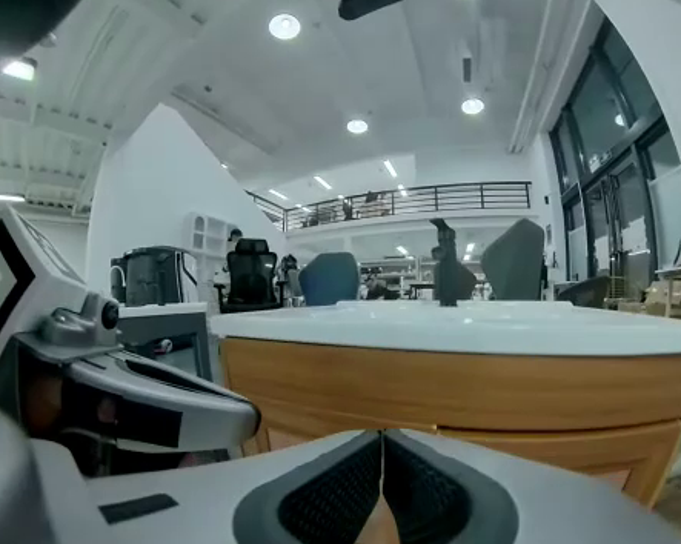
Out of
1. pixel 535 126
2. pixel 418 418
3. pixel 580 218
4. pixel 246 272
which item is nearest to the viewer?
pixel 418 418

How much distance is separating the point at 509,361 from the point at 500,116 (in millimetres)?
7133

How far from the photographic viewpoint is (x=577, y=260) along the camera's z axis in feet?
10.27

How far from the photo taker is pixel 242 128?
6.51 metres

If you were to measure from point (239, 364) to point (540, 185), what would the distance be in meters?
6.73

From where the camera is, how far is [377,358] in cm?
19.7

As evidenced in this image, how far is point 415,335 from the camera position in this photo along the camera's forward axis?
0.597 ft

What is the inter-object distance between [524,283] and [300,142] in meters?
8.01

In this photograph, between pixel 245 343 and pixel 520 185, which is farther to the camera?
pixel 520 185

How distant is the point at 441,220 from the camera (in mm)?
464

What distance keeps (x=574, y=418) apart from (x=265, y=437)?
1.159 ft

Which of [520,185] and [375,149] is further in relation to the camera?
[375,149]

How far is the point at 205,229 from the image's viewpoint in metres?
3.71

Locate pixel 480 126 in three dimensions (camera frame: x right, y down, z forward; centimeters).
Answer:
(352.2, -409.7, 515.2)

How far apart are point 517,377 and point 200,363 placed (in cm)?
109.9

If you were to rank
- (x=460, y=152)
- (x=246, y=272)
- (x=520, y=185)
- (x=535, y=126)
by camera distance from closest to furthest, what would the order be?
(x=246, y=272) < (x=535, y=126) < (x=520, y=185) < (x=460, y=152)

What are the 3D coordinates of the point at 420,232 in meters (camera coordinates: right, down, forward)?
(2.169, -1.134, 6.173)

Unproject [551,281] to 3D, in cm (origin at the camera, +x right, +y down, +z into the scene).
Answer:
(448.6, 4.6, 374.9)

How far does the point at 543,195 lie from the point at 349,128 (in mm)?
5135

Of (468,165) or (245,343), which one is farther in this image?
(468,165)

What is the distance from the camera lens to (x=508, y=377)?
14.2 centimetres

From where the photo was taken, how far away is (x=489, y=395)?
14.7 cm

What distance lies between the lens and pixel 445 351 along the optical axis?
0.559ft
